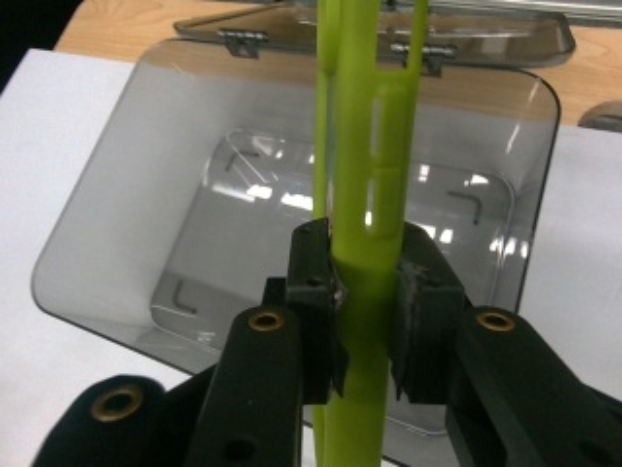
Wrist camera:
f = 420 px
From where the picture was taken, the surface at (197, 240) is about 31.7 cm away.
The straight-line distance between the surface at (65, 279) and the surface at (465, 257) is 23.5 cm.
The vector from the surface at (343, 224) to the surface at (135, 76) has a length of 21.8 cm.
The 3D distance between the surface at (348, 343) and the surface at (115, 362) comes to 26.9 cm.
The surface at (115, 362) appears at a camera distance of 30.4 cm.
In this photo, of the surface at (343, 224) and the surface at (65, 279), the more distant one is the surface at (65, 279).
